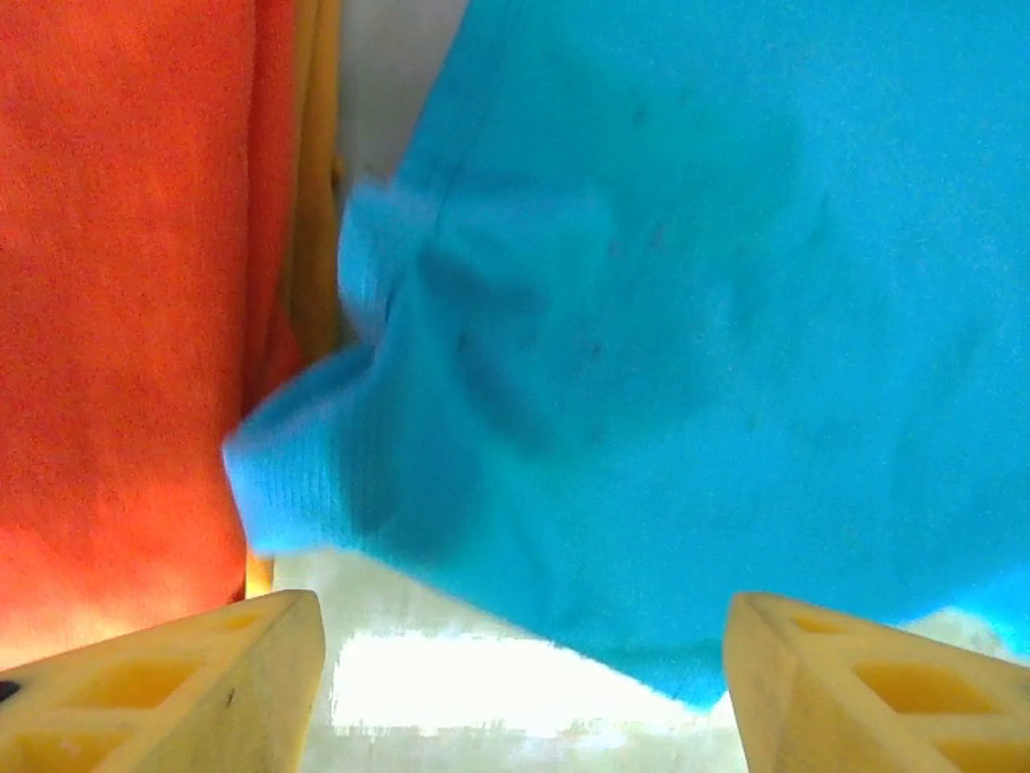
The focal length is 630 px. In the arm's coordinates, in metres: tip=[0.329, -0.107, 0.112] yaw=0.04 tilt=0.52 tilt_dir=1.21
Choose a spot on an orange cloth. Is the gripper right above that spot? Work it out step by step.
Orange cloth: pixel (113, 290)
Going straight down, the gripper lands at: (453, 474)
Gap right in the image ≈ -0.071 m
Gap up in the image ≈ 0.046 m
Image right, in the arm's axes = (cos(yaw), sin(yaw)) = (cos(0.04), sin(0.04)) = (0.999, 0.040)
Image up, in the arm's axes = (-sin(yaw), cos(yaw)) = (-0.040, 0.999)
Move = gap right * image right + gap up * image up = -0.071 * (0.999, 0.040) + 0.046 * (-0.040, 0.999) = (-0.073, 0.043) m
Target = tip + move = (0.329, -0.107) + (-0.073, 0.043) = (0.256, -0.064) m
Distance to move = sqrt((-0.073)^2 + 0.043^2) = 0.085 m
Lined up (within 0.02 m)? 0.085 >= 0.02, so no
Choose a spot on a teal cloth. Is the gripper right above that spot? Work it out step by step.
Teal cloth: pixel (692, 322)
Going straight down, the gripper lands at: (453, 474)
Gap right in the image ≈ 0.072 m
Gap up in the image ≈ 0.046 m
Image right, in the arm's axes = (cos(yaw), sin(yaw)) = (cos(0.04), sin(0.04)) = (0.999, 0.040)
Image up, in the arm's axes = (-sin(yaw), cos(yaw)) = (-0.040, 0.999)
Move = gap right * image right + gap up * image up = 0.072 * (0.999, 0.040) + 0.046 * (-0.040, 0.999) = (0.070, 0.049) m
Target = tip + move = (0.329, -0.107) + (0.070, 0.049) = (0.399, -0.058) m
Distance to move = sqrt(0.070^2 + 0.049^2) = 0.085 m
Lined up (within 0.02 m)? 0.085 >= 0.02, so no
